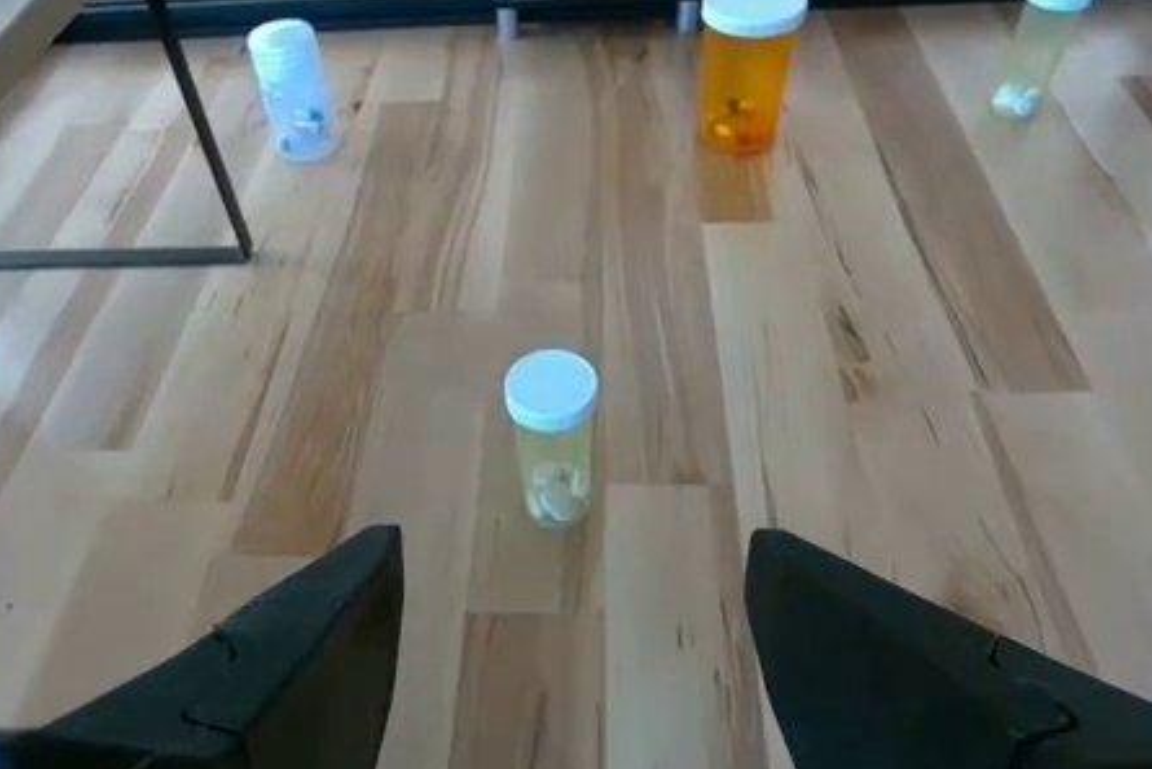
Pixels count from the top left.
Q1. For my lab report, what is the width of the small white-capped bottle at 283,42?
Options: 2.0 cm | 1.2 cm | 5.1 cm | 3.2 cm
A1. 3.2 cm

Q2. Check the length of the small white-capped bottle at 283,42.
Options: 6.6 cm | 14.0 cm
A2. 6.6 cm

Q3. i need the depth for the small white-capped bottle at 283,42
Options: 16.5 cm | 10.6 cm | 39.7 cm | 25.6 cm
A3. 39.7 cm

